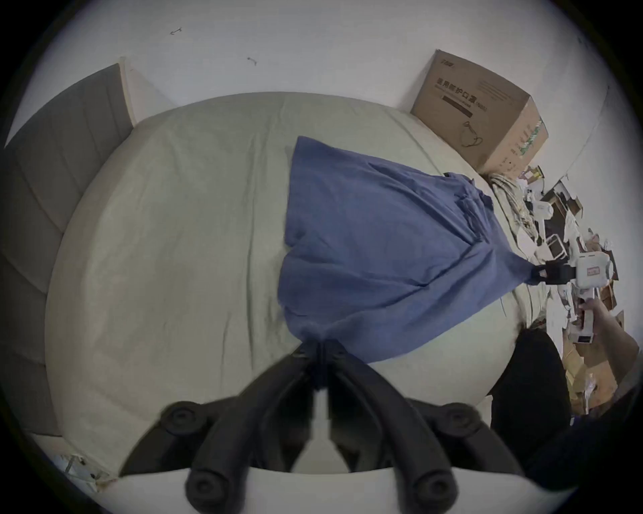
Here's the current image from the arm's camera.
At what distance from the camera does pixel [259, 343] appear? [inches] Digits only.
7.2
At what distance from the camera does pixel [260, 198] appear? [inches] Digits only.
11.1
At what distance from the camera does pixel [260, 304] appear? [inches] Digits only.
8.0
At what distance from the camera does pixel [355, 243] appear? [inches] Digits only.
10.4
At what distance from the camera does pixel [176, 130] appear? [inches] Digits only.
14.9
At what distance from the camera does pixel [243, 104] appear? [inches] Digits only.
19.8
